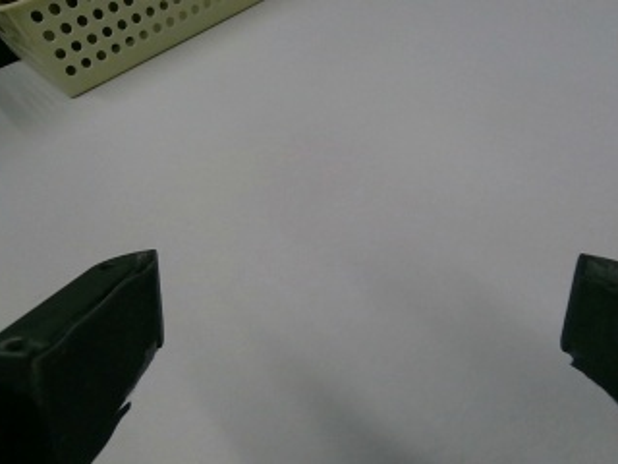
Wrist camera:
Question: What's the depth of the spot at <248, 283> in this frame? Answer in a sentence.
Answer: From where the picture was taken, the spot at <248, 283> is about 21.8cm away.

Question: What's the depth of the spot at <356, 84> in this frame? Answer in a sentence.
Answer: From where the picture was taken, the spot at <356, 84> is about 31.5cm away.

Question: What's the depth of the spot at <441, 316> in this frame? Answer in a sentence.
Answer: From where the picture was taken, the spot at <441, 316> is about 18.4cm away.

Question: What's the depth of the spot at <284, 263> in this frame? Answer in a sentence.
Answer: From where the picture was taken, the spot at <284, 263> is about 22.1cm away.

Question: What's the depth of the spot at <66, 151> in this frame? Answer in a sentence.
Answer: From where the picture was taken, the spot at <66, 151> is about 33.0cm away.

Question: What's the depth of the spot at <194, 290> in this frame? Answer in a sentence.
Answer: From where the picture was taken, the spot at <194, 290> is about 22.1cm away.

